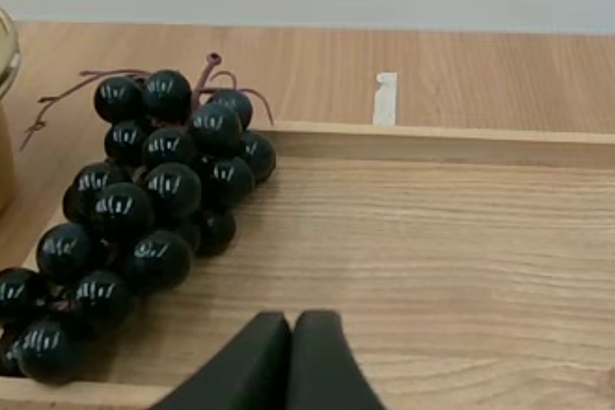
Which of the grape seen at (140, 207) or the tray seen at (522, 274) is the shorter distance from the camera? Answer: grape
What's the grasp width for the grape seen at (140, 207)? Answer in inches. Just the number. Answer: 0.7
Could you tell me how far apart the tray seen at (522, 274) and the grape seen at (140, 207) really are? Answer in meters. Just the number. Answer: 0.147
